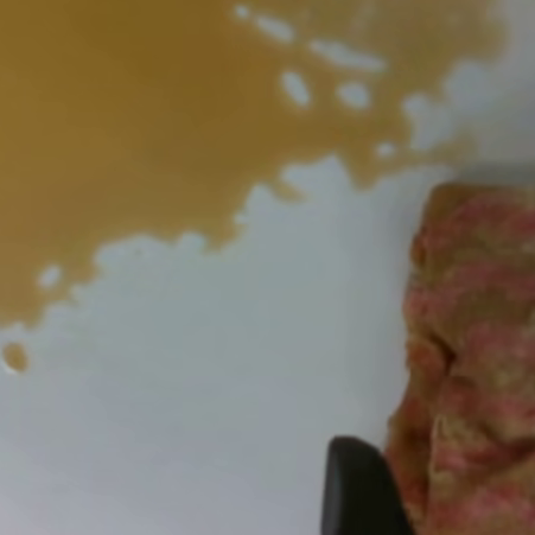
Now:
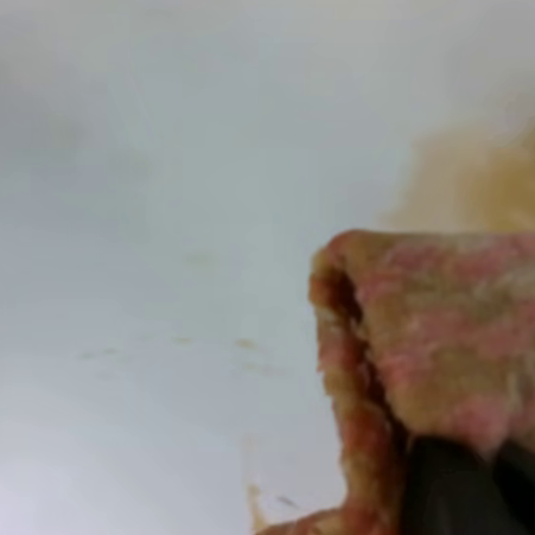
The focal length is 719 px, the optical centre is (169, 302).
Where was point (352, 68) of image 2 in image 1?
out of view
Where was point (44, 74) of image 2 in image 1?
out of view
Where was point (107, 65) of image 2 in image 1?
out of view
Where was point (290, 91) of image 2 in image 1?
out of view
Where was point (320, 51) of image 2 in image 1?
out of view
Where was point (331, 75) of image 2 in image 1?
out of view
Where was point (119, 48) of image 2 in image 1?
out of view
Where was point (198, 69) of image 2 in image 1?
out of view
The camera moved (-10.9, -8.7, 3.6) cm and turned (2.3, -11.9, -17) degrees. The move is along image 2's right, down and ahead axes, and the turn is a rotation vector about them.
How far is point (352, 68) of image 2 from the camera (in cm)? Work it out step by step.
In image 1: out of view, so can't triangulate
Estimated depth ≈ 19.8 cm
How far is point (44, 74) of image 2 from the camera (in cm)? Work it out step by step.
In image 1: out of view, so can't triangulate
Estimated depth ≈ 20.4 cm
